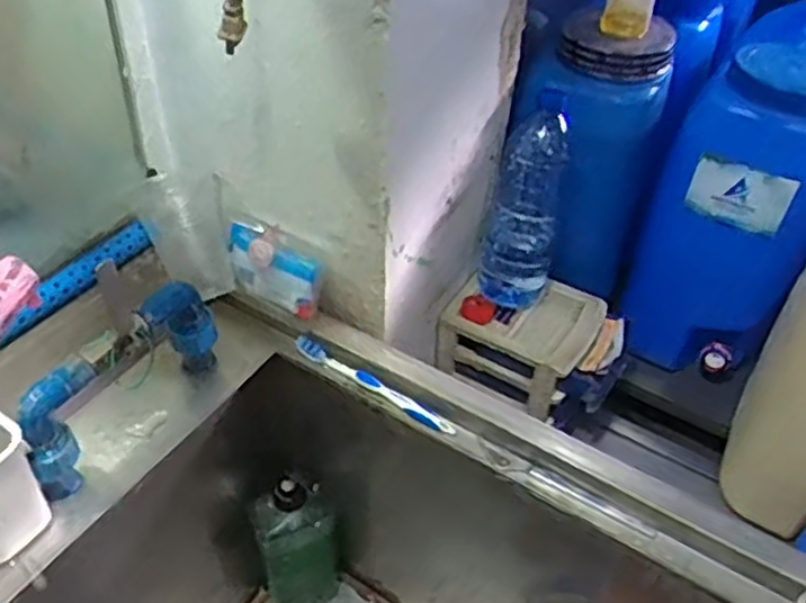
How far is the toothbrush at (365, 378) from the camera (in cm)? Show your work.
Edge pixels: (295, 339), (453, 434)
True size across the view: about 17.7 cm
Apparent size = sqrt((453 - 295)^2 + (434 - 339)^2) = 184 px
Focal length: about 760 px
Depth = focal length * true size / apparent size = 760 * 17.7 / 184 = 73.1 cm
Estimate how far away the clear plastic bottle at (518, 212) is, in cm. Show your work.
Edge pixels: (549, 89), (508, 309)
True size across the view: about 25.7 cm
Apparent size = sqrt((549 - 508)^2 + (309 - 89)^2) = 224 px
Depth = focal length * true size / apparent size = 760 * 25.7 / 224 = 87.2 cm
